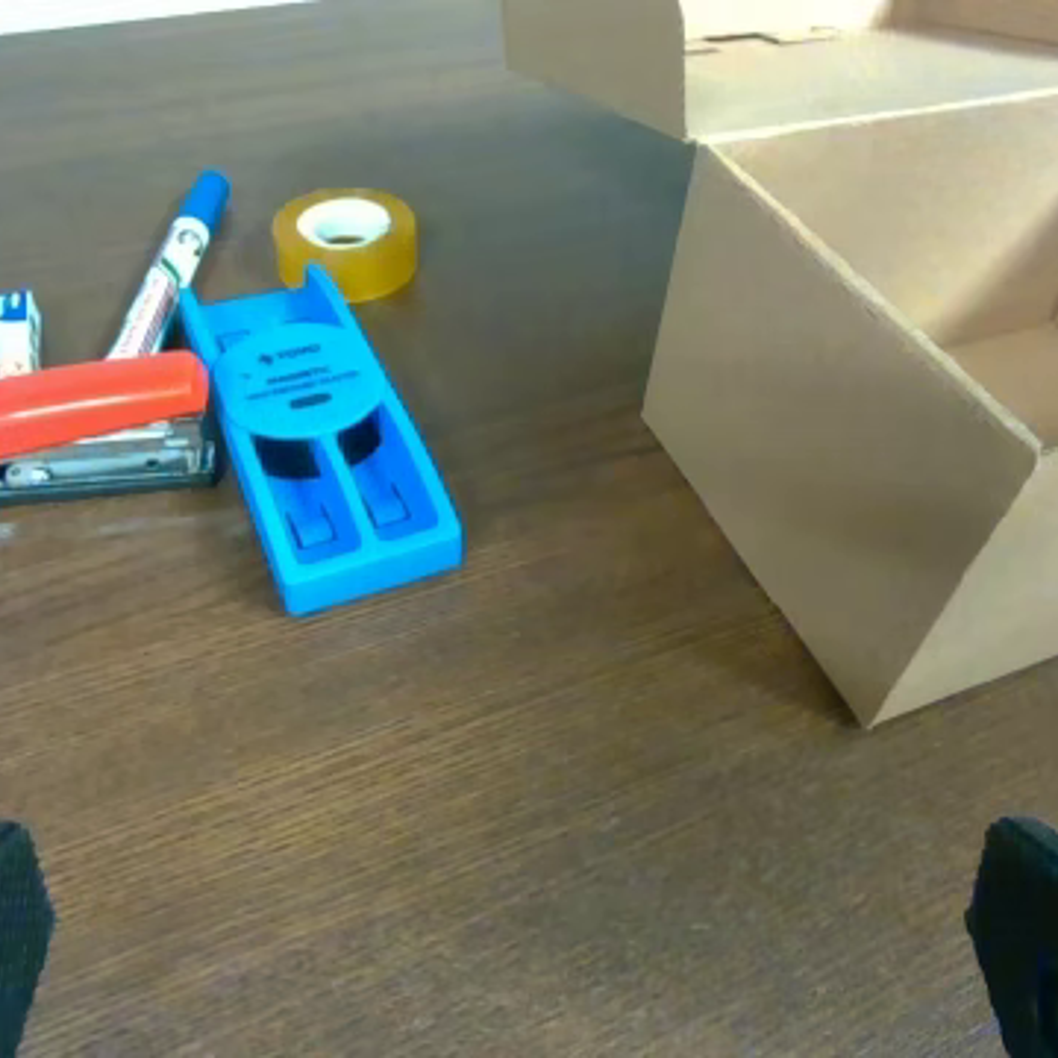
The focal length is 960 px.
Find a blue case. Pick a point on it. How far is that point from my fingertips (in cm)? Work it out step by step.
Where the fingertips would meet: pixel (513, 870), depth ~ 9.5 cm
Blue case: pixel (327, 456), depth ~ 28.2 cm
Ahead = object depth - fingertip depth = 28.2 - 9.5 = 18.7 cm
Right of the fingertips ~ -5.7 cm
Down from the fingertips ~ -5.6 cm
Total distance = sqrt(ahead**2 + right**2 + down**2) = sqrt(18.7**2 + (-5.7)**2 + (-5.6)**2) = 20.3 cm
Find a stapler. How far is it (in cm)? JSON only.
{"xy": [22, 427], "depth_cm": 26.9}
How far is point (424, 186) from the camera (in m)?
0.430
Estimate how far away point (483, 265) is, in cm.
39.2
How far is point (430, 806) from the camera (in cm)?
23.7
